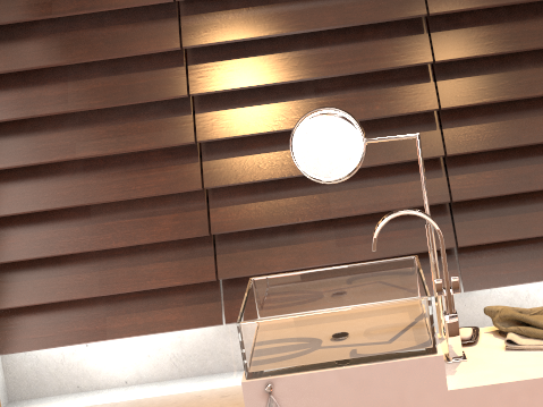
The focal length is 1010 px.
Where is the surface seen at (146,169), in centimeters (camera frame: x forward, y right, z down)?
(413, -50, -14)

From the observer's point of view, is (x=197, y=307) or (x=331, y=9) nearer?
(x=331, y=9)

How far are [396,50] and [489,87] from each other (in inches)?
15.9

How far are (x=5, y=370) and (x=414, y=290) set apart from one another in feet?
8.38

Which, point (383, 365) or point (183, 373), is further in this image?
point (183, 373)

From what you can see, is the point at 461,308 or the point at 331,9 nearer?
the point at 331,9

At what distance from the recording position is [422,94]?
3.97 metres

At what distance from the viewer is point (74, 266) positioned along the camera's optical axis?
4237 millimetres

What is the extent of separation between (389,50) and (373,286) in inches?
67.9

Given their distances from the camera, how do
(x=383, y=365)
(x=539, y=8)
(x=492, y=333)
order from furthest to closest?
(x=539, y=8)
(x=492, y=333)
(x=383, y=365)

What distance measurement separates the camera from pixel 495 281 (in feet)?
13.4

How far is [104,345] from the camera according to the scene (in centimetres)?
442

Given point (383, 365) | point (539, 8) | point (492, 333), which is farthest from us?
point (539, 8)

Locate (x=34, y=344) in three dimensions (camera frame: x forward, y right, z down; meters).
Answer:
(4.25, -0.96, 0.57)

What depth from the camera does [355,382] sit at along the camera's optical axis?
2.14 m

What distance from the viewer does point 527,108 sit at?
13.1 feet

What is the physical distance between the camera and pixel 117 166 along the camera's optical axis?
4.15 metres

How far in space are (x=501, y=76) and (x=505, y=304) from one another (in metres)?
1.00

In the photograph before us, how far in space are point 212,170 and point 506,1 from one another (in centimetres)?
135

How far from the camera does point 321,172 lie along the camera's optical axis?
2.38 meters

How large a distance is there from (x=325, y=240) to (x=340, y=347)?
2.01m

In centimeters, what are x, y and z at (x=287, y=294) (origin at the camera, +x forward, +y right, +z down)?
(246, 4, 22)

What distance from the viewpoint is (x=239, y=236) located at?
419cm
